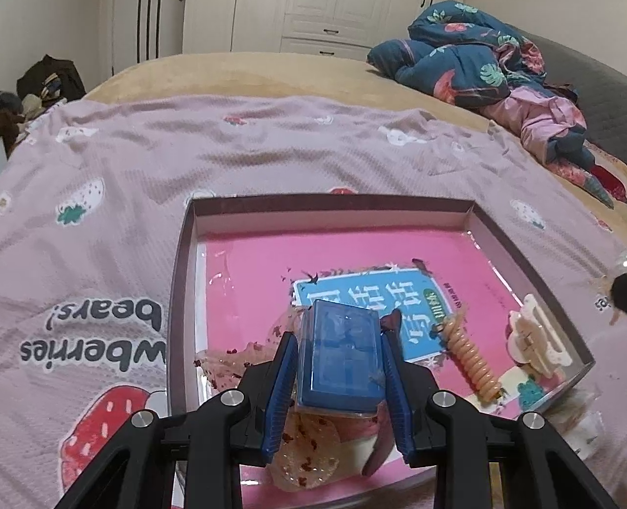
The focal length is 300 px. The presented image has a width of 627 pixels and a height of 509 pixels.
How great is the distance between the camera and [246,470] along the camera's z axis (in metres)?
0.129

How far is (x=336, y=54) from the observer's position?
2.180 meters

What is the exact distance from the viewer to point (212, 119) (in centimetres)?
40.7

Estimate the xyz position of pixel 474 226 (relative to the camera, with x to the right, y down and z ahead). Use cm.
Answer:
(18.5, -3.5, 31.5)

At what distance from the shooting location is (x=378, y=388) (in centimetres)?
9.8

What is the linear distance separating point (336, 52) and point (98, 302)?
8.764 feet

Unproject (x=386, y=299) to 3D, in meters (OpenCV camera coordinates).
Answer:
(0.057, 0.035, 0.230)

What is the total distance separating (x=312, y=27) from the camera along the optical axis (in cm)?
197.1

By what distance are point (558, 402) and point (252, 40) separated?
8.743 feet

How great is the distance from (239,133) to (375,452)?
396 mm

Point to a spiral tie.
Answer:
[470,359]

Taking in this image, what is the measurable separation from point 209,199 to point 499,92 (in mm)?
1094

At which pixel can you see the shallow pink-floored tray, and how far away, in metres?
(180, 295), 0.178 metres

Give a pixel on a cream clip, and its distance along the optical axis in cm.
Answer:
[537,344], 18.6 cm

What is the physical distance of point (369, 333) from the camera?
11.3 centimetres

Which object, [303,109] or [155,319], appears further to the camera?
[303,109]

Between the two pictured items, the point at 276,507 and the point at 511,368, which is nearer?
the point at 276,507

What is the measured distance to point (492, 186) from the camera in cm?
41.2

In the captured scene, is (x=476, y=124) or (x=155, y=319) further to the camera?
(x=476, y=124)

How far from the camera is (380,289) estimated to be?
0.237m

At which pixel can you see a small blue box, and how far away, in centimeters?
[341,360], 10.3 centimeters
